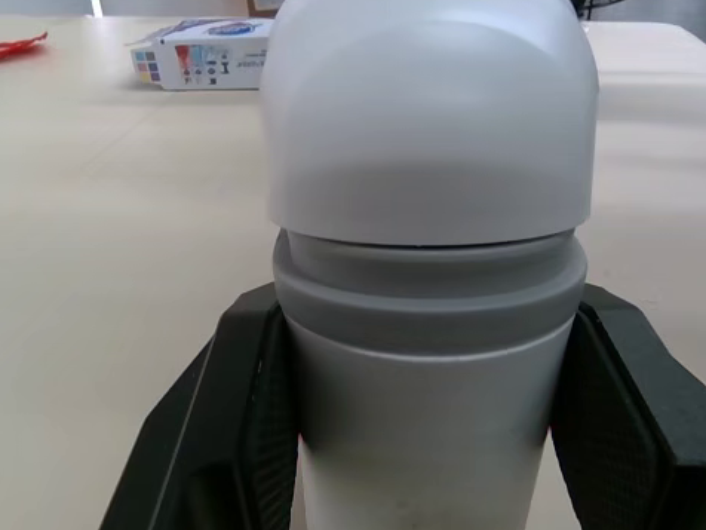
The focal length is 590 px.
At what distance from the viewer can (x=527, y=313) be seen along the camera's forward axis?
0.066m

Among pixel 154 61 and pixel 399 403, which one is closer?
pixel 399 403

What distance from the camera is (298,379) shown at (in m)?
0.079

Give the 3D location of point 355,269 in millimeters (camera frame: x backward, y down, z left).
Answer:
(-67, 0, 0)

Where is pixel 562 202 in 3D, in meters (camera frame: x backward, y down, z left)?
(-0.065, -0.007, -0.024)

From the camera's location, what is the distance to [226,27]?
0.373 m

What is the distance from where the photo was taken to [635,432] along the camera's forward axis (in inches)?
2.42

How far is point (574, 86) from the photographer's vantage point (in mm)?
65

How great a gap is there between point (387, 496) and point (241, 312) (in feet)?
0.107

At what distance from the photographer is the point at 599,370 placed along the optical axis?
0.069 meters

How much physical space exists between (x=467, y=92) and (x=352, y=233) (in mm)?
19

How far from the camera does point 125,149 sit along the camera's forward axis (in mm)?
317

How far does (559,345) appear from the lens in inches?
2.88

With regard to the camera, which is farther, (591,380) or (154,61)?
(154,61)

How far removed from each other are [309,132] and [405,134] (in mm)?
11

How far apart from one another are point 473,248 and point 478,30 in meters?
0.024

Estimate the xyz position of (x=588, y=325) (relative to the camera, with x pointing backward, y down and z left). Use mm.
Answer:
(-74, 8, -30)

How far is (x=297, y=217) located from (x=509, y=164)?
0.97 inches

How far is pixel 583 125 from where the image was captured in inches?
2.60

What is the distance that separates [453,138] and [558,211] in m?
0.015
